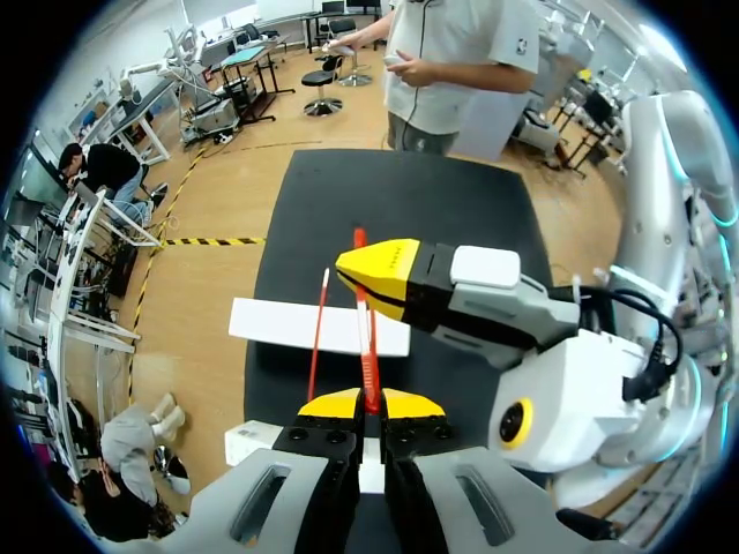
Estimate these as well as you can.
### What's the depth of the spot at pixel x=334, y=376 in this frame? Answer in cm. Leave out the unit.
42.0

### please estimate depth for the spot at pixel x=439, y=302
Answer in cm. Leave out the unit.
11.7

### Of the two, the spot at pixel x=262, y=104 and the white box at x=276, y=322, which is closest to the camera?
white box at x=276, y=322

